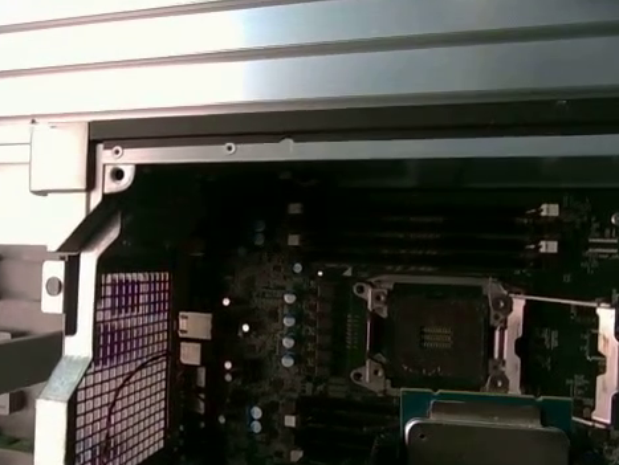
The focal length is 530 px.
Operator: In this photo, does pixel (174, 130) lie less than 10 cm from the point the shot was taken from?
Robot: no
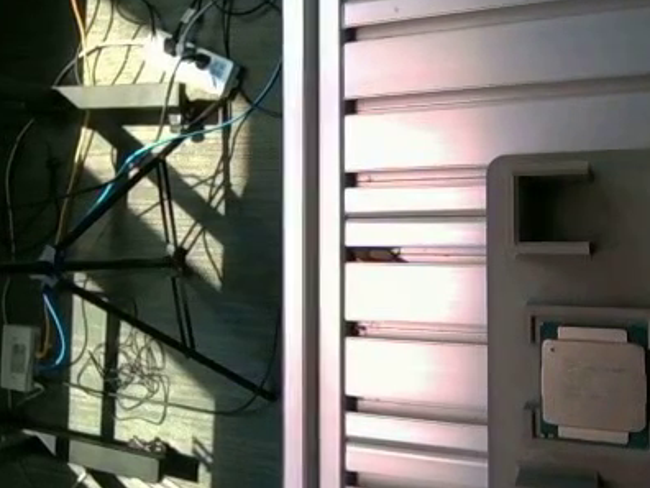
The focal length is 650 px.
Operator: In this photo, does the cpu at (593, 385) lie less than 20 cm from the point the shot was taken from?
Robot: no
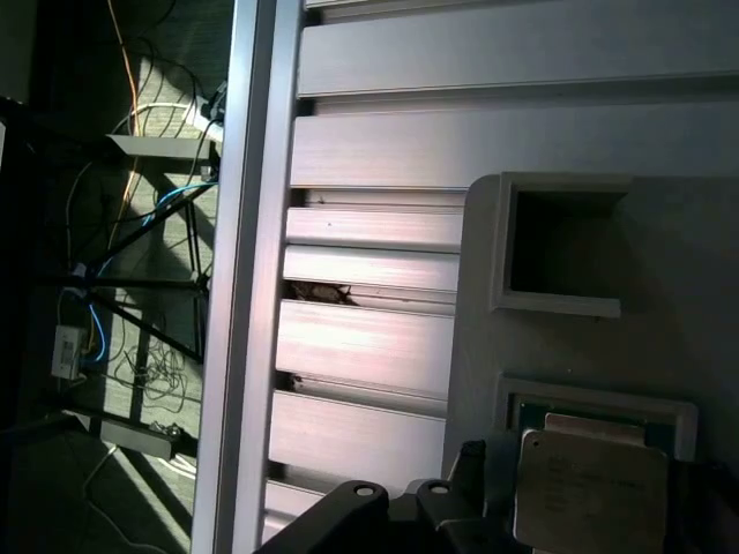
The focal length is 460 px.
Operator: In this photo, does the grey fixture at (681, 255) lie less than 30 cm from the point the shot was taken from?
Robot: yes
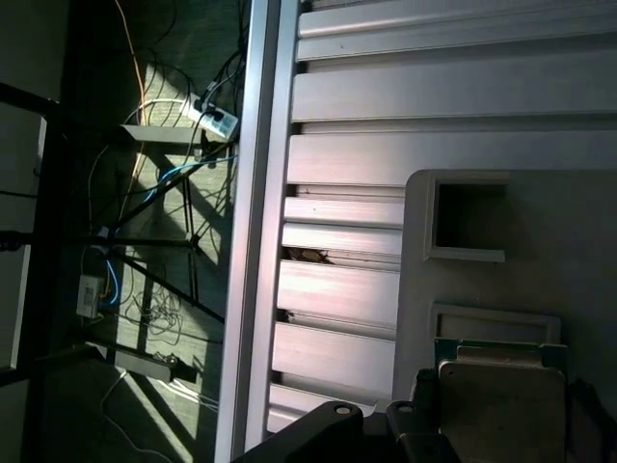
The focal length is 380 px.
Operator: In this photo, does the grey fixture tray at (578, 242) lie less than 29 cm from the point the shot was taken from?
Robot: yes
